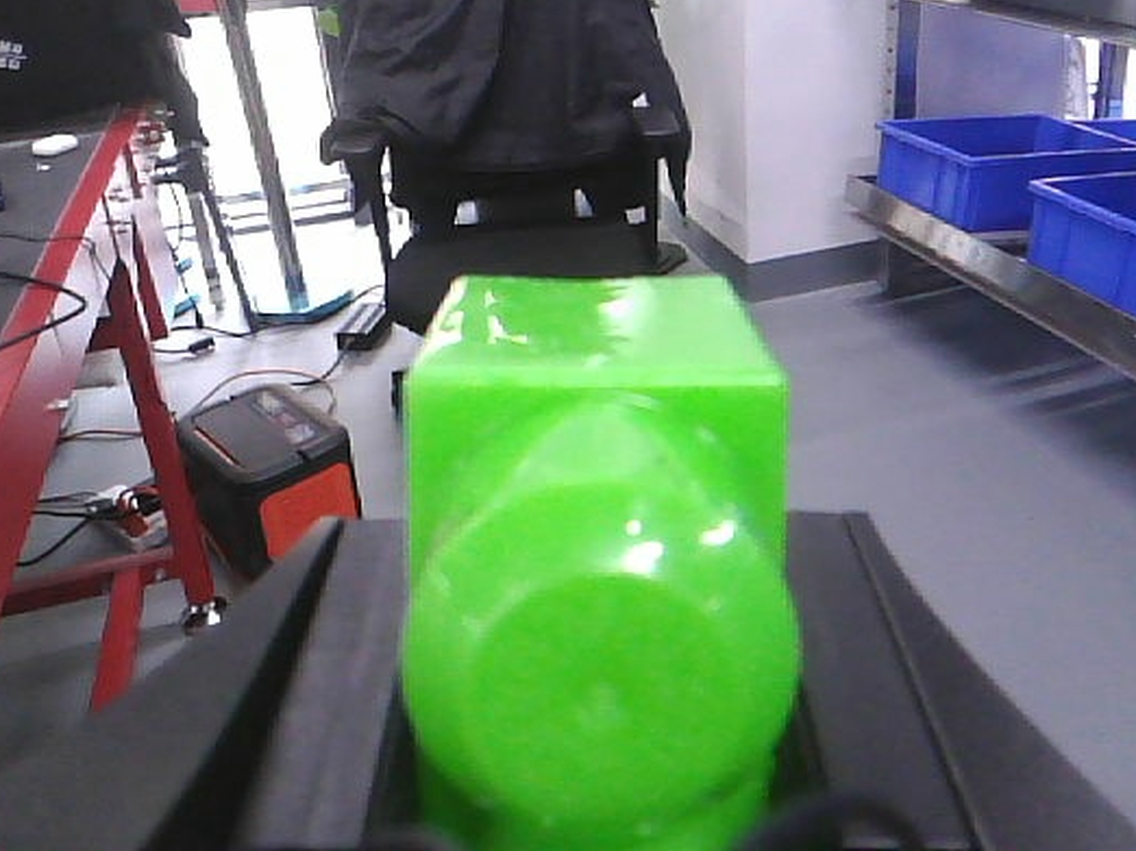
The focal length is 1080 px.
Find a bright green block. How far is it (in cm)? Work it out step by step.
Location: (601, 638)
Endpoints: (412, 563), (780, 563)
Size in pixels = 780 − 412 = 368 px
True size ≈ 2.8 cm
Depth = focal length × true size / size in pixels = 1080 × 2.8 / 368 = 8.2 cm
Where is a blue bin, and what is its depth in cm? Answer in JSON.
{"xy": [969, 170], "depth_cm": 211.7}
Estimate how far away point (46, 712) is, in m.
1.652
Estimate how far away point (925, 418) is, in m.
2.199
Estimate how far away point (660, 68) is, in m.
2.194
